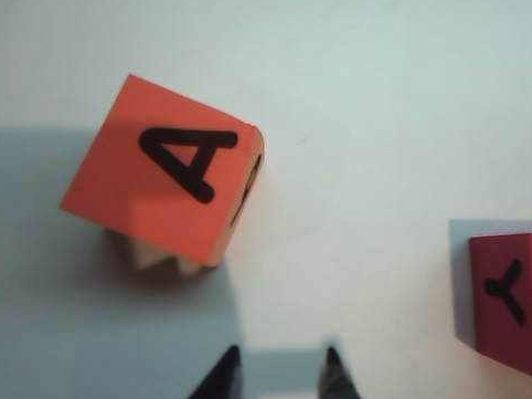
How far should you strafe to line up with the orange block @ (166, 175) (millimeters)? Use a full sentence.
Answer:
For the fingers to line up with the orange block @ (166, 175), the hand should shift 47 millimeters left.
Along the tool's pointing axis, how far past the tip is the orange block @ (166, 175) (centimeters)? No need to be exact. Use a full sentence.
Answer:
Only counting the approach direction, the orange block @ (166, 175) is forward of the fingertip plane by 8 centimeters.
